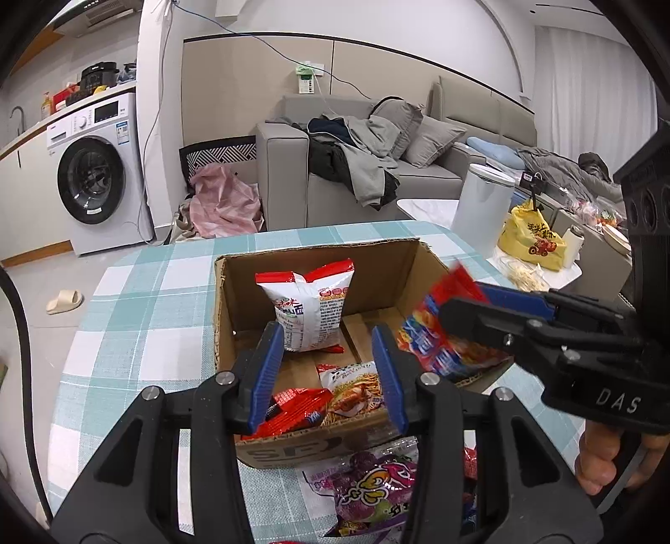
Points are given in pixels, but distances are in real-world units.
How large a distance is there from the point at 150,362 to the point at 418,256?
0.404 metres

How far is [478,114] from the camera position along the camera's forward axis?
221.2 centimetres

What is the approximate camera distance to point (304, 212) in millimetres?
1627

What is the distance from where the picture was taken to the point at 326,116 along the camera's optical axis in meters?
1.823

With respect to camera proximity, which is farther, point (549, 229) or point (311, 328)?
point (549, 229)

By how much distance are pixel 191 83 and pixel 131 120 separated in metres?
0.665

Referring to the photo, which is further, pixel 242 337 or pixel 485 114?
pixel 485 114

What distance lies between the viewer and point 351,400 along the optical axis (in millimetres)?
196

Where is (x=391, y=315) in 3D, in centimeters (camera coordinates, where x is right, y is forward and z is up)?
(9.4, 37.9, -8.2)

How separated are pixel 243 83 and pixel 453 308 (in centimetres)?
220.1

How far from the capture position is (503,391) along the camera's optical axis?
0.215ft

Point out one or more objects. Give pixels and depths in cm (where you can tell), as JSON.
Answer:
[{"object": "white bin", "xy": [482, 201], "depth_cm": 71.1}, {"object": "purple snack bag", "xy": [373, 490]}, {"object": "open cardboard box", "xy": [318, 260], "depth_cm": 30.2}, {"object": "noodle pack", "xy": [356, 389], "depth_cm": 20.4}, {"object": "red snack bag", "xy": [440, 339], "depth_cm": 17.1}, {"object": "sofa", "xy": [327, 202], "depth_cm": 154.5}]

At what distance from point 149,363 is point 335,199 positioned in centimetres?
139.7

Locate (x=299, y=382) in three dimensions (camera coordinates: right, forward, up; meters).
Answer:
(-0.037, 0.289, -0.148)

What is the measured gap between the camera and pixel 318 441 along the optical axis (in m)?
0.138

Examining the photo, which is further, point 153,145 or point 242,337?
point 153,145

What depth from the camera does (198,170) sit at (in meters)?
1.941

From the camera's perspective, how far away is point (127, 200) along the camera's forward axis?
134.3cm
